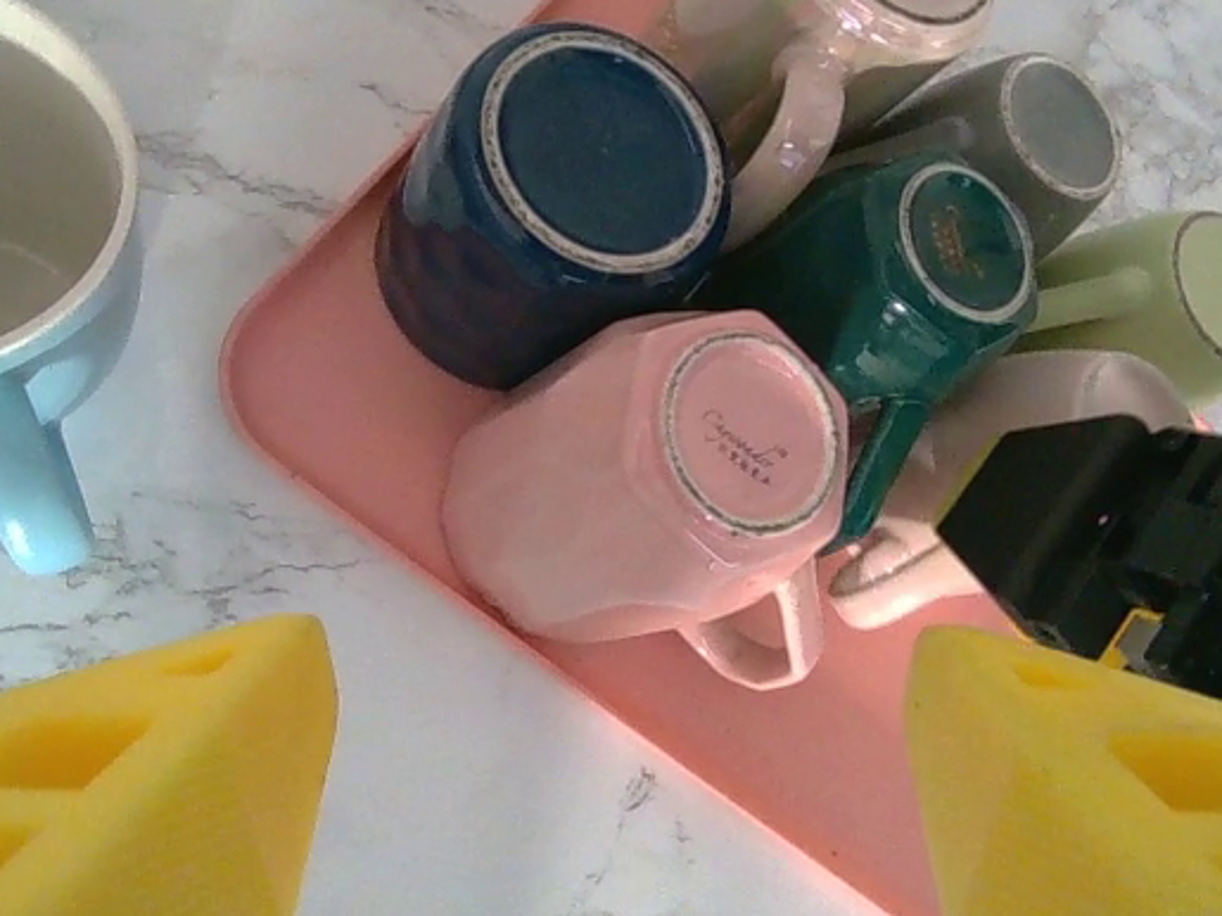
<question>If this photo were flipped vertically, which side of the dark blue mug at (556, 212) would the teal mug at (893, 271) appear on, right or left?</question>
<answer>right</answer>
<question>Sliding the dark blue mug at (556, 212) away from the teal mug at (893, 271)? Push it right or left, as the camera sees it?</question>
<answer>left</answer>
